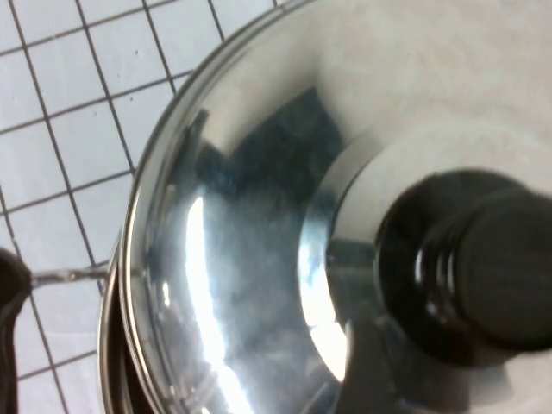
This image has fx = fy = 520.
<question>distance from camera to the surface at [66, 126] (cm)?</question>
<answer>Depth: 34.6 cm.</answer>
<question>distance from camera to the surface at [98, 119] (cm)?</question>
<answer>Depth: 34.8 cm.</answer>
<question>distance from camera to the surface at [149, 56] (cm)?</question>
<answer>Depth: 35.5 cm.</answer>
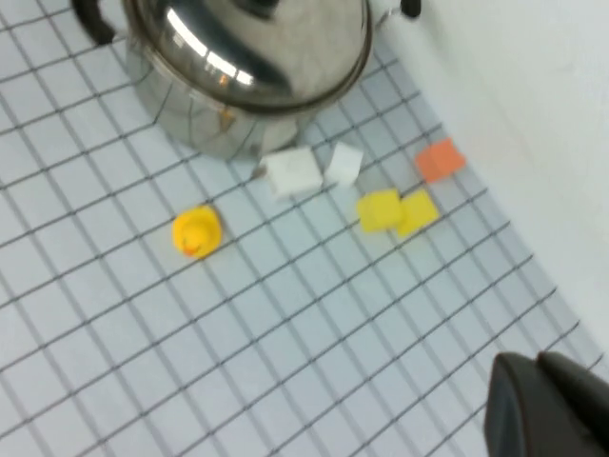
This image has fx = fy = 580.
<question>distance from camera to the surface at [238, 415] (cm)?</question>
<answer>Depth: 55.2 cm.</answer>
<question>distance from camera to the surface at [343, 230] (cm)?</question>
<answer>Depth: 64.2 cm.</answer>
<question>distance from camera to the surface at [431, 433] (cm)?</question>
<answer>Depth: 61.5 cm.</answer>
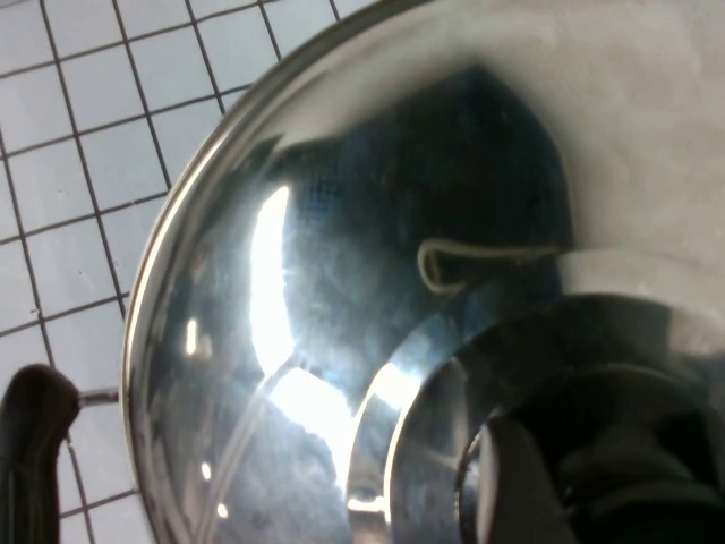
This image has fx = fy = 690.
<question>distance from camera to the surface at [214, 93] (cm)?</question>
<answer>Depth: 41.4 cm.</answer>
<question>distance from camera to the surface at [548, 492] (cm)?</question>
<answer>Depth: 9.0 cm.</answer>
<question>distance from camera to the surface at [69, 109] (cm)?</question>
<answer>Depth: 40.9 cm.</answer>
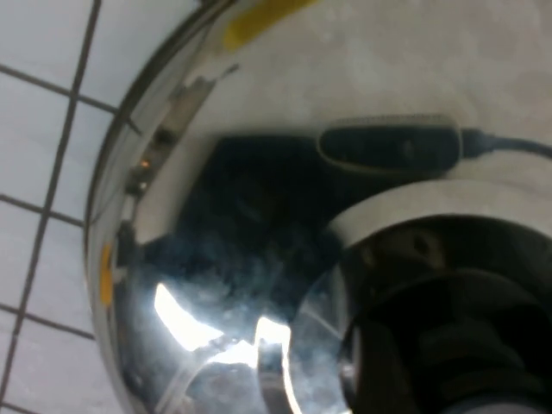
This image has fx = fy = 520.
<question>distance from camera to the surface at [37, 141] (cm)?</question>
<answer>Depth: 18.0 cm.</answer>
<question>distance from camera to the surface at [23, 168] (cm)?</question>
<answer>Depth: 18.4 cm.</answer>
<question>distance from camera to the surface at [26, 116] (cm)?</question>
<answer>Depth: 17.8 cm.</answer>
